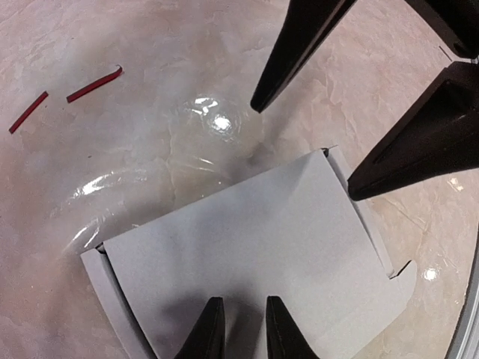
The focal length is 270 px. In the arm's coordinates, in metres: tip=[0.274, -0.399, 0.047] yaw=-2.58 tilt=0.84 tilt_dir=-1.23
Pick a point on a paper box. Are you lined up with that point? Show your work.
Paper box: pixel (254, 247)
Where the gripper would land if lowered straight down: (237, 307)
Offset right in the image ≈ 0.007 m
Offset up in the image ≈ 0.026 m
Image right, in the arm's axes = (cos(yaw), sin(yaw)) = (cos(-2.58), sin(-2.58)) = (-0.846, -0.533)
Image up, in the arm's axes = (-sin(yaw), cos(yaw)) = (0.533, -0.846)
Move = offset right × image right + offset up × image up = 0.007 × (-0.846, -0.533) + 0.026 × (0.533, -0.846) = (0.008, -0.026) m
Goal = tip + move = (0.274, -0.399) + (0.008, -0.026) = (0.282, -0.425) m
Length of the move = √(0.008² + (-0.026)²) = 0.027 m
Lined up (within 0.02 m)? 0.027 ≥ 0.02, so no
